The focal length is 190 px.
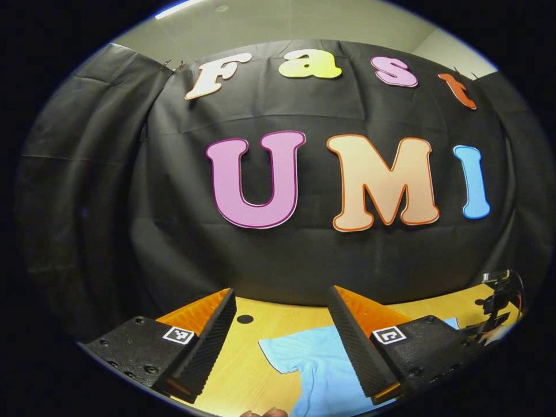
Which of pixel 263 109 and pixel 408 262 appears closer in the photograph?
pixel 408 262

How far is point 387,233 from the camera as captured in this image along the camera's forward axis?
0.43 m

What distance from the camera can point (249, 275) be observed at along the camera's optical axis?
1.782 feet

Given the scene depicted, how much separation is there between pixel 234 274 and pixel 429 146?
788 mm

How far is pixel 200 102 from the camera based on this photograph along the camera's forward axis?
1.905ft

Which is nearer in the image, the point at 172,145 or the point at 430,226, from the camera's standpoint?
the point at 430,226

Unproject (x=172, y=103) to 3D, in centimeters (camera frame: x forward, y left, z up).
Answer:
(60.7, 47.9, 53.7)

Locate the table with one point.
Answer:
(238, 376)

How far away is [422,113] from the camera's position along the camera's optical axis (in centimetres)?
43.2

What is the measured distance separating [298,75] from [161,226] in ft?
2.73

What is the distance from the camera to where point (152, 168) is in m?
0.58

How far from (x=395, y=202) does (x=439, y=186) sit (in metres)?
0.18

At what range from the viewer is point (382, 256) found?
0.44m

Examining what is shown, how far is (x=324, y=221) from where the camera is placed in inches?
18.33

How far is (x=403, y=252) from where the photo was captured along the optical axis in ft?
1.39

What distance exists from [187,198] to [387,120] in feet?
2.35

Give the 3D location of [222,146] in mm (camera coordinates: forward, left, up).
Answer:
(525, 173, 216)

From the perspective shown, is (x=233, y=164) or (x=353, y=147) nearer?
(x=353, y=147)
